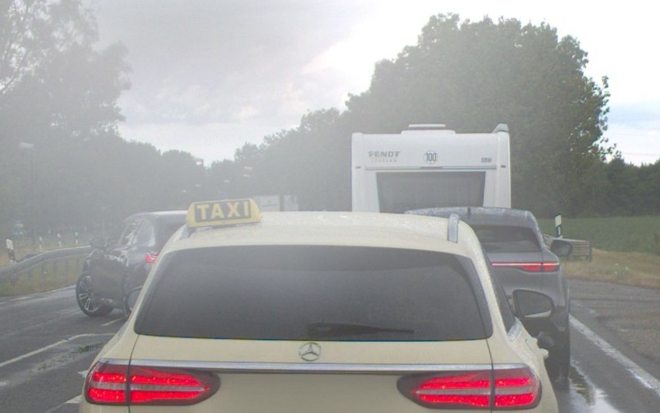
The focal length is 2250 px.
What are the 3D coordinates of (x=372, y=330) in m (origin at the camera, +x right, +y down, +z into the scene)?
(0.15, 0.43, 7.78)

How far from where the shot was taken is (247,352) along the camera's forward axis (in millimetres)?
7750

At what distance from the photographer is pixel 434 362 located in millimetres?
7743

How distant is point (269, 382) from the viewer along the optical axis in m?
7.74

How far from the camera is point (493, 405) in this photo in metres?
7.72

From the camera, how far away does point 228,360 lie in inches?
307

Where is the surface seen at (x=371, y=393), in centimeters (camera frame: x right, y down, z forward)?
(14, 64, 776)

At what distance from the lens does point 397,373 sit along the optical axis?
7.73m

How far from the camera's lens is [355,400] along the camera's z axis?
7732 mm

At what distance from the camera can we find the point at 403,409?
7.70 meters

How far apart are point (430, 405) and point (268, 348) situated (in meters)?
0.60

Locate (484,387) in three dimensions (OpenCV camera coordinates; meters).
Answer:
(0.53, 0.61, 7.68)

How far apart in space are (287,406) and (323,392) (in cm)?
14

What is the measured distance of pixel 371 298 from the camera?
25.5 feet
